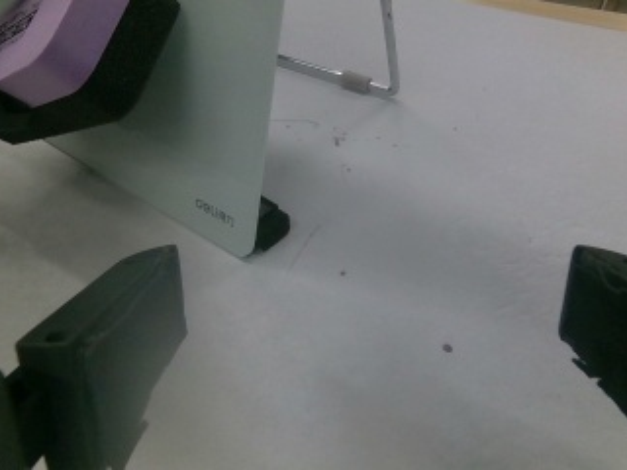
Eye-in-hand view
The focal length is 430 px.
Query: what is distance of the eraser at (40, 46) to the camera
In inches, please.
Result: Approximately 5.1 in
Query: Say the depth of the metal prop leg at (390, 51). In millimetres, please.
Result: Approximately 222 mm
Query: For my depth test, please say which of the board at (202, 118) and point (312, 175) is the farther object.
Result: Point (312, 175)
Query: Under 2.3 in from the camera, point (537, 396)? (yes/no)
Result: No
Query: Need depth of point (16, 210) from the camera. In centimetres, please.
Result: Approximately 20.1 cm
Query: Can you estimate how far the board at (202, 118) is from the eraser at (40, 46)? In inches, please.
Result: Approximately 2.0 in
